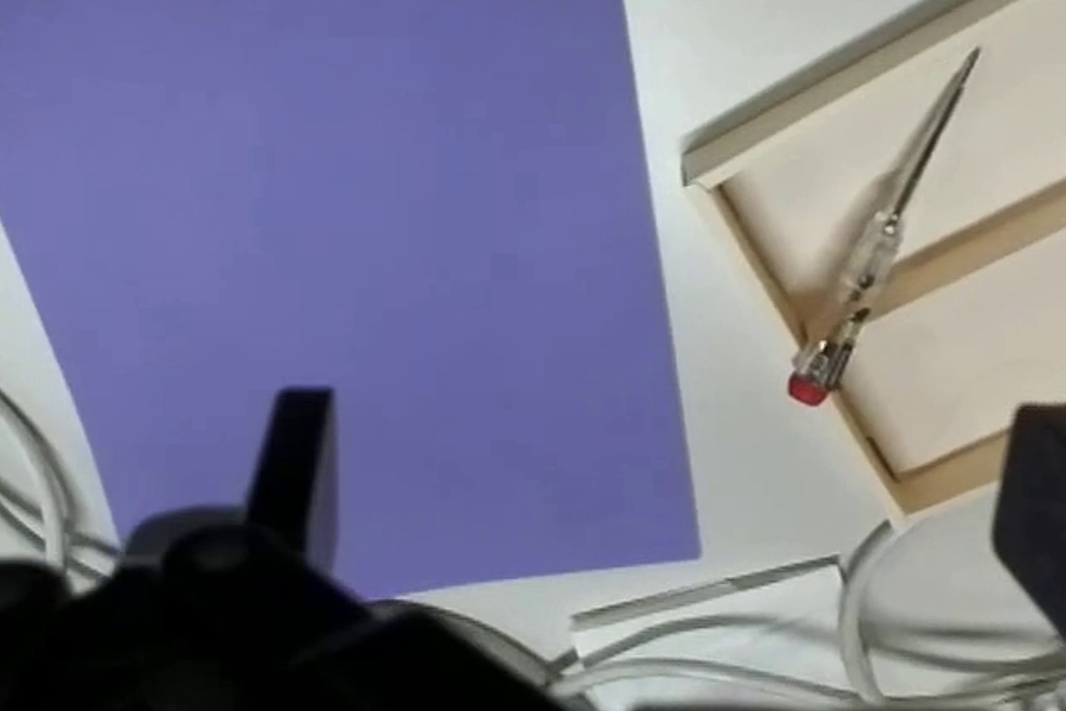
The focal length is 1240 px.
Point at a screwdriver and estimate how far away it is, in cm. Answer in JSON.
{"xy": [816, 373], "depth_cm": 46.2}
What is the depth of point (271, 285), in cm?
51.1
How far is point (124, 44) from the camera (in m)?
0.467
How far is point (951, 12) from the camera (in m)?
0.433
